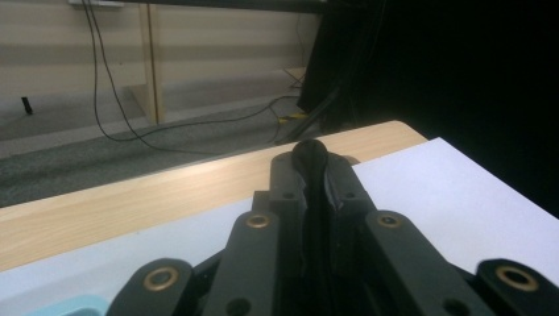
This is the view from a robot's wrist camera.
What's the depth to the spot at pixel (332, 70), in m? Roughly 1.49 m.
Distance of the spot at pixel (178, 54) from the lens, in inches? Roughly 52 in.
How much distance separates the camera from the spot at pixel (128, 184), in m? Roughly 0.38 m.
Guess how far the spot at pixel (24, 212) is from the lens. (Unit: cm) Roughly 32 cm.
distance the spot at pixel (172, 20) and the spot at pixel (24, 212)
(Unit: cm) Roughly 112 cm.
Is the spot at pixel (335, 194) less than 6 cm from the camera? No.
